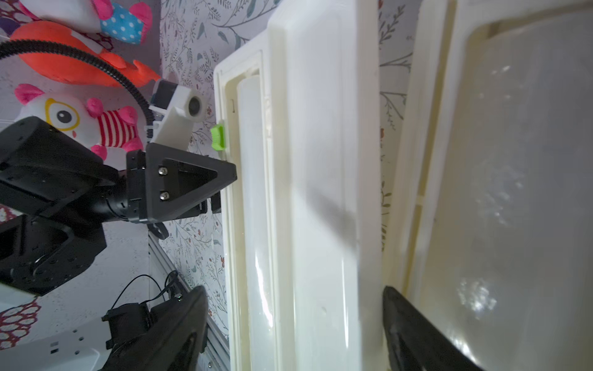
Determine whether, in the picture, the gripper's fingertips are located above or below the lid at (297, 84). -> below
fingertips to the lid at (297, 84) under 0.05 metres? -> no
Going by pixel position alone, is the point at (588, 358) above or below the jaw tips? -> below
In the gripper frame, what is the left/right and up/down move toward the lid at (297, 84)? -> 0.001 metres right; 0.081 metres up
